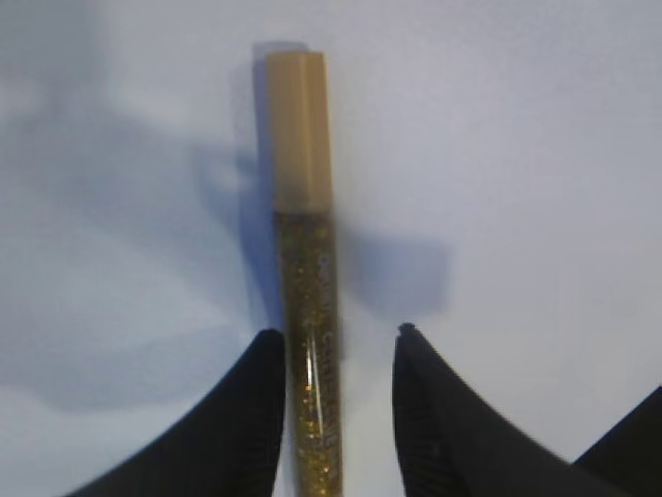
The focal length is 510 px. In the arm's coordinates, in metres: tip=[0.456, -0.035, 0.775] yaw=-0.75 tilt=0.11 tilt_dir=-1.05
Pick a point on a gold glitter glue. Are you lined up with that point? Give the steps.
Gold glitter glue: at (307, 311)
Spot straight below the gripper: (338, 352)
Error right in the image ≈ -0.007 m
Error up in the image ≈ 0.012 m
Image right, in the arm's axes = (cos(yaw), sin(yaw)) = (cos(-0.75), sin(-0.75)) = (0.732, -0.682)
Image up, in the arm's axes = (-sin(yaw), cos(yaw)) = (0.682, 0.732)
Move = error right · image right + error up · image up = -0.007 · (0.732, -0.682) + 0.012 · (0.682, 0.732) = (0.003, 0.014) m
New position = tip + move = (0.456, -0.035) + (0.003, 0.014) = (0.459, -0.021) m
Distance to move = √(0.003² + 0.014²) = 0.014 m
Lined up (within 0.02 m)? 0.014 < 0.02, so yes
